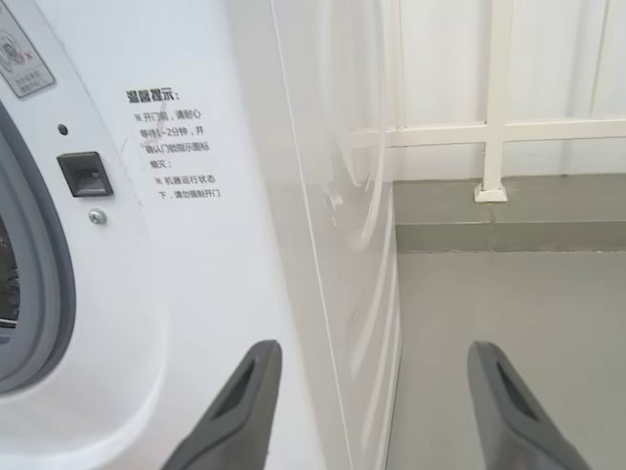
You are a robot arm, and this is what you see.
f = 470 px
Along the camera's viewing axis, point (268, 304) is 24.5 centimeters out.
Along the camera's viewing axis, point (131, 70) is 20.9 centimeters out.
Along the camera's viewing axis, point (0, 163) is 26.5 centimeters out.
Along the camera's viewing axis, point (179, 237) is 23.8 centimeters out.
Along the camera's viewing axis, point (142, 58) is 20.6 centimeters out.
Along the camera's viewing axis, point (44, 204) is 27.8 centimeters out.
